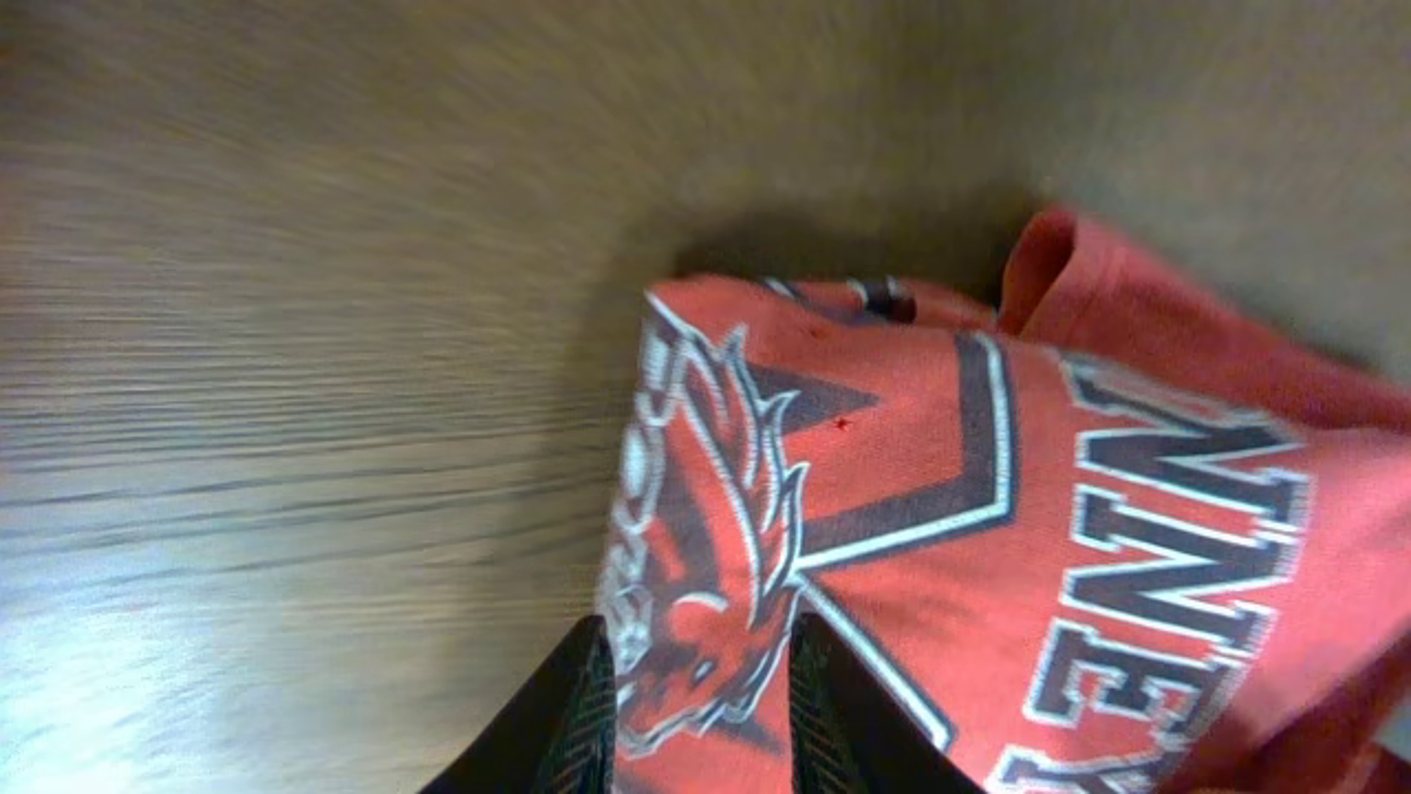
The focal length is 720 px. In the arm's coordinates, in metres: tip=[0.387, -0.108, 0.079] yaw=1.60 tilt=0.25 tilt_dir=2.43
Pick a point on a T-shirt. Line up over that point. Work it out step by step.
T-shirt: at (1070, 488)
Spot straight below the gripper: (653, 472)
Error right in the image: about 0.081 m
Error up in the image: about 0.003 m
Image right, in the arm's axes = (cos(yaw), sin(yaw)) = (cos(1.60), sin(1.60)) = (-0.029, 1.000)
Image up, in the arm's axes = (-sin(yaw), cos(yaw)) = (-1.000, -0.029)
Move = error right * image right + error up * image up = 0.081 * (-0.029, 1.000) + 0.003 * (-1.000, -0.029) = (-0.005, 0.081) m
New position = tip + move = (0.387, -0.108) + (-0.005, 0.081) = (0.382, -0.027) m
Length of the move = sqrt((-0.005)^2 + 0.081^2) = 0.081 m
Lined up already (within 0.02 m)? 0.081 >= 0.02, so no
